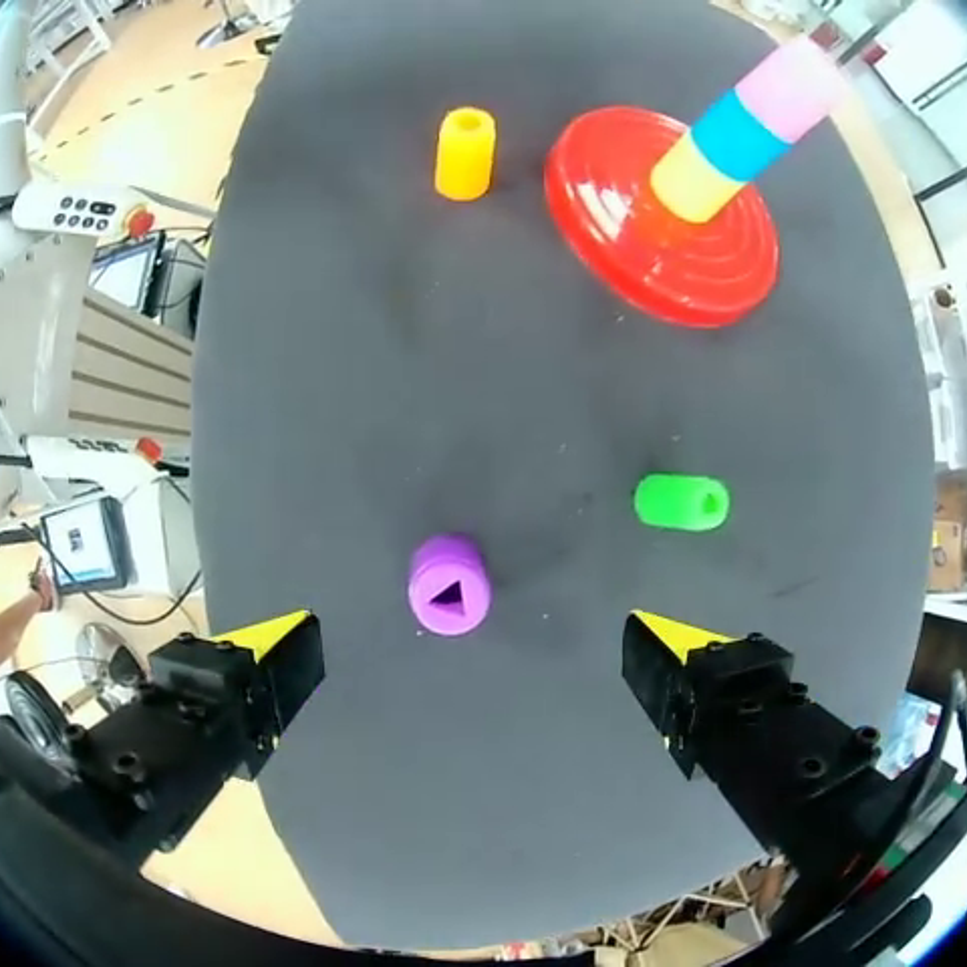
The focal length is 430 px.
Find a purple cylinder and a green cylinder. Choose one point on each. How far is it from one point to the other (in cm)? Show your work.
Purple cylinder: at (450, 585), depth ≈ 16.5 cm
Green cylinder: at (681, 504), depth ≈ 18.1 cm
Difference across the image ≈ 10.8 cm
Depth difference = 18.1 - 16.5 = 1.6 cm
Total distance = √(difference across the image² + depth difference²) = √(10.8² + 1.6²) = 10.9 cm
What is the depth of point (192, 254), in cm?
61.3
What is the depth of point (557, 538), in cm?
22.0
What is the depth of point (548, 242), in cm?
22.1
